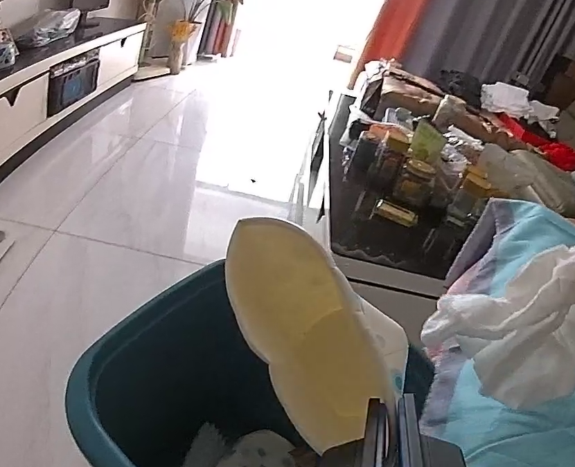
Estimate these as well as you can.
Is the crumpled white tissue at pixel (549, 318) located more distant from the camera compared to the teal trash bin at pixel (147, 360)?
no

